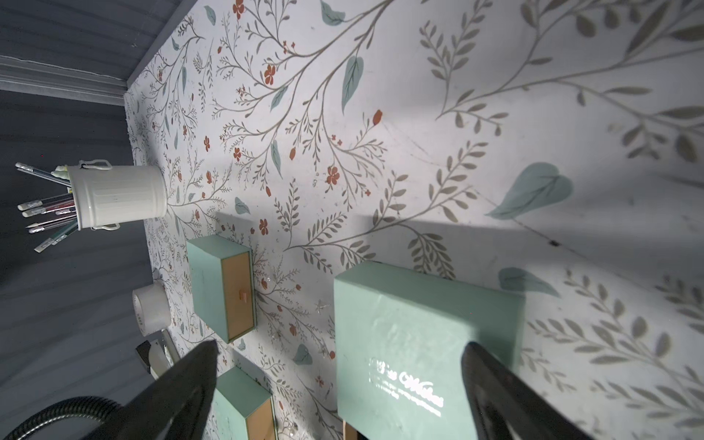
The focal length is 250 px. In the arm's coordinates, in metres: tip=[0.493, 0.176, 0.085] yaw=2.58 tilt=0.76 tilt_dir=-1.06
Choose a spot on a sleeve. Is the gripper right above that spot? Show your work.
Sleeve: pixel (418, 343)
Going straight down, the gripper lands at: (392, 315)
Error right in the picture ≈ 0.015 m
Error up in the picture ≈ -0.008 m
Picture right, in the arm's axes = (cos(yaw), sin(yaw)) = (cos(2.58), sin(2.58)) = (-0.846, 0.533)
Picture up, in the arm's axes = (-sin(yaw), cos(yaw)) = (-0.533, -0.846)
Move = error right × picture right + error up × picture up = 0.015 × (-0.846, 0.533) + (-0.008) × (-0.533, -0.846) = (-0.008, 0.015) m
New position = tip + move = (0.493, 0.176) + (-0.008, 0.015) = (0.485, 0.191) m
Distance to move = √((-0.008)² + 0.015²) = 0.017 m
Lined up (within 0.02 m)? 0.017 < 0.02, so yes
